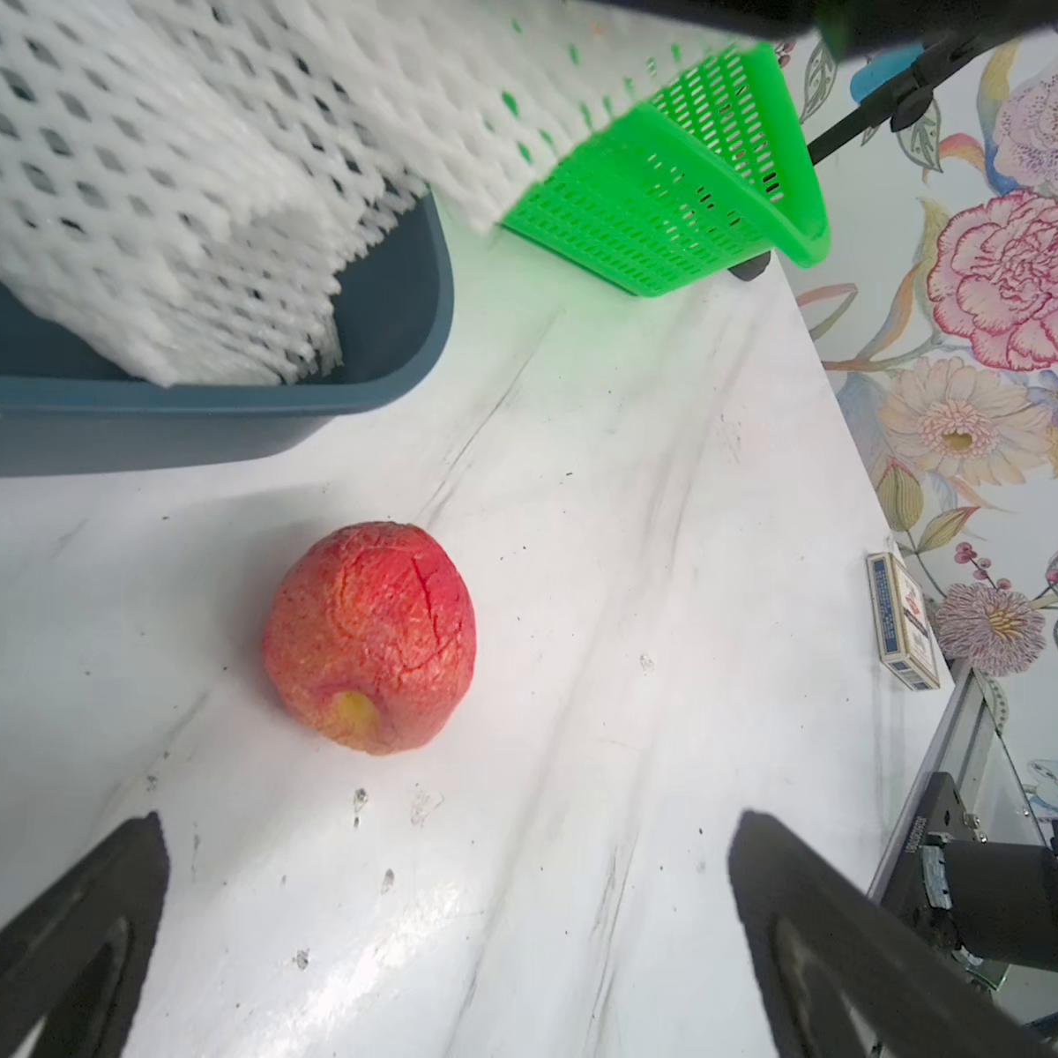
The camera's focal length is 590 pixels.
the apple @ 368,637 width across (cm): 5
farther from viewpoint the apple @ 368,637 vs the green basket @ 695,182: green basket
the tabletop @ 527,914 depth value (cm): 20
